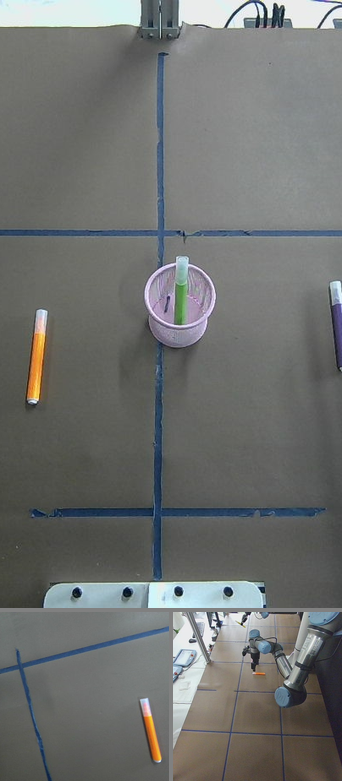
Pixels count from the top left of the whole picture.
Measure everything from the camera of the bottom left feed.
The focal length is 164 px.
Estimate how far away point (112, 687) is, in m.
0.341
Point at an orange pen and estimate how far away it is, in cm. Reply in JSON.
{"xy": [151, 733], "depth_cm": 33.1}
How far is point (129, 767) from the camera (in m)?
0.343
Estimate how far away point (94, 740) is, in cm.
34.4
